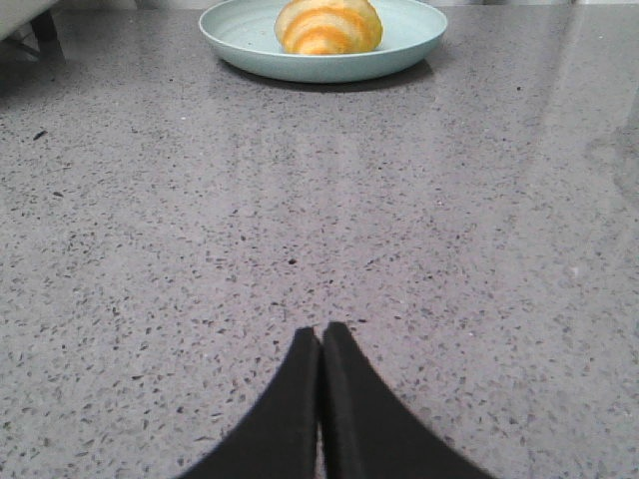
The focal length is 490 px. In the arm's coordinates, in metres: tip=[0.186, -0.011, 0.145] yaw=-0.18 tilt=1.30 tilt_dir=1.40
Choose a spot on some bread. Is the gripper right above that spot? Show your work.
Bread: pixel (312, 27)
Going straight down, the gripper lands at: (329, 451)
Gap right in the image ≈ -0.003 m
Gap up in the image ≈ 0.291 m
Image right, in the arm's axes = (cos(yaw), sin(yaw)) = (cos(-0.18), sin(-0.18)) = (0.984, -0.179)
Image up, in the arm's axes = (-sin(yaw), cos(yaw)) = (0.179, 0.984)
Move = gap right × image right + gap up × image up = -0.003 × (0.984, -0.179) + 0.291 × (0.179, 0.984) = (0.049, 0.287) m
Target = tip + move = (0.186, -0.011) + (0.049, 0.287) = (0.235, 0.276) m
Length of the move = √(0.049² + 0.287²) = 0.291 m
Lined up (within 0.02 m)? 0.291 ≥ 0.02, so no
